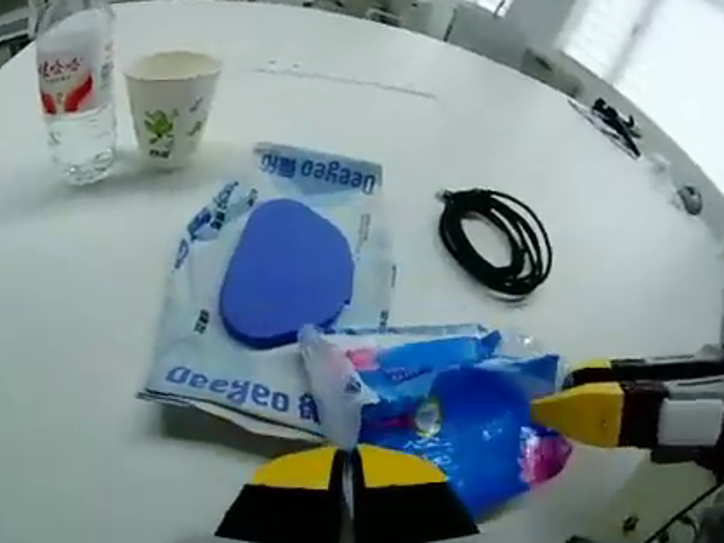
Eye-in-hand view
Input: Is it the blue plastic packet near column 450, row 401 or the spot at pixel column 429, row 465 that's closer to the camera?
A: the spot at pixel column 429, row 465 B: the blue plastic packet near column 450, row 401
Output: A: the spot at pixel column 429, row 465
Input: How far into the scene is the white-and-blue bag near column 193, row 337, counting from the camera?
A: 97 mm B: 168 mm C: 508 mm D: 292 mm
Output: B: 168 mm
Input: I want to know how far the paper cup near column 172, row 108 is from the camera.
A: 64 mm B: 116 mm C: 35 mm D: 212 mm
Output: D: 212 mm
Input: does the spot at pixel column 269, row 271 sit further than 100 mm away from the lens
A: Yes B: No
Output: A: Yes
